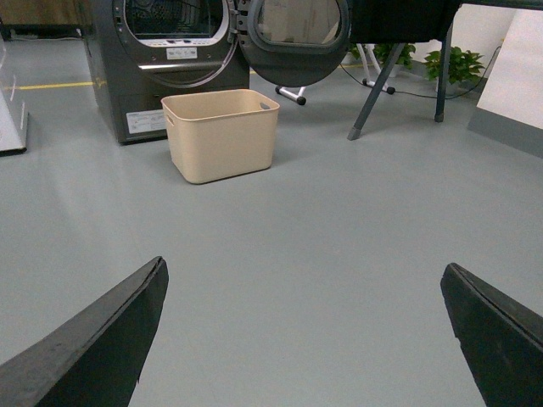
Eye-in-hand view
### How far from the camera would you say the spot at (200, 135) is? (Unit: inches)
43.5 in.

### How far from the camera would you say the spot at (116, 372) is? (Unit: inches)
3.0 in.

### How far from the camera would you say the spot at (517, 366) is? (Unit: inches)
2.9 in.

### How far from the camera would you say the spot at (111, 338) is? (Unit: inches)
2.8 in.

### How far from the camera would you say the spot at (468, 313) is? (Unit: inches)
3.5 in.

### How far from the camera would you say the spot at (515, 320) is? (Unit: inches)
2.9 in.

